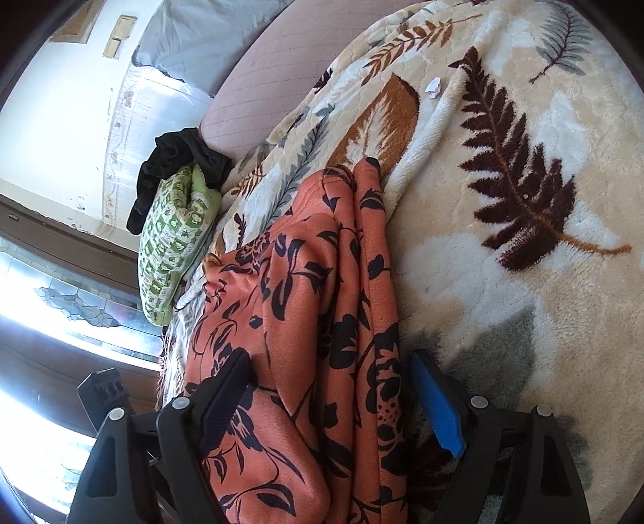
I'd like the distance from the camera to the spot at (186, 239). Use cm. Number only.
51.3
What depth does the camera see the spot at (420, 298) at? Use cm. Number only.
12.2
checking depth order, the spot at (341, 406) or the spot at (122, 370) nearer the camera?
spot at (341, 406)
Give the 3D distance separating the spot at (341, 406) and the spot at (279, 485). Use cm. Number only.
5.6
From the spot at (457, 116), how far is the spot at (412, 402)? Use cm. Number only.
19.1
